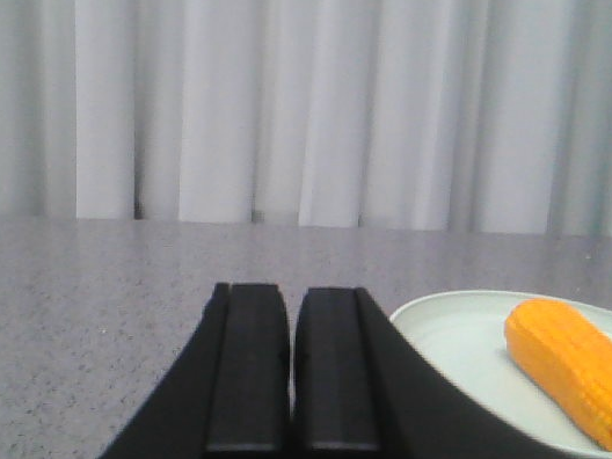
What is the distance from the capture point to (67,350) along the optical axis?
1.267ft

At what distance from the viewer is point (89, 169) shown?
70.9 centimetres

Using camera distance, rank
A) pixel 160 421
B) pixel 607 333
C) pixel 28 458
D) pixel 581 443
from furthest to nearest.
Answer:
pixel 607 333, pixel 581 443, pixel 28 458, pixel 160 421

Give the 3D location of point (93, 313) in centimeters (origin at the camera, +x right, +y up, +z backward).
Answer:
(-16.6, -6.5, -44.6)

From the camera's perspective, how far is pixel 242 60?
2.222 ft

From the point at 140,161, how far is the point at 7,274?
0.247 metres

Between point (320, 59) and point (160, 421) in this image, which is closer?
point (160, 421)

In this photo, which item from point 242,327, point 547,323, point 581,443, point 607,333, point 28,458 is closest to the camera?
point 242,327

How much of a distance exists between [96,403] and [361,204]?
0.475 meters

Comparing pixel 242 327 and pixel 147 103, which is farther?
pixel 147 103

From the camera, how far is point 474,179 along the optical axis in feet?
2.432

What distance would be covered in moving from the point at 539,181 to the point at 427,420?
0.717 m

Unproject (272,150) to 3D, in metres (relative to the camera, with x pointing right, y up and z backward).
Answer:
(-0.042, 0.100, -0.711)

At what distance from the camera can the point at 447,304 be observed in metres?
0.433

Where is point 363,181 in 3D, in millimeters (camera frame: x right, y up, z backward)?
(74, 62, -736)

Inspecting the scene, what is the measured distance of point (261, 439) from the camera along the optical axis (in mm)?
74

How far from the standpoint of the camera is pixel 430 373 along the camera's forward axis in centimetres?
8.3

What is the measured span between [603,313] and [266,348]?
397mm

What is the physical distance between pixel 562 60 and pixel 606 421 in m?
0.510

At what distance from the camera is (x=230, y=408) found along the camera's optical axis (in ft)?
0.259

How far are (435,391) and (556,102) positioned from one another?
0.699 m

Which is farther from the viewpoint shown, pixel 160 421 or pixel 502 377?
pixel 502 377

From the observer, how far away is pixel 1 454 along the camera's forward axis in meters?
0.281
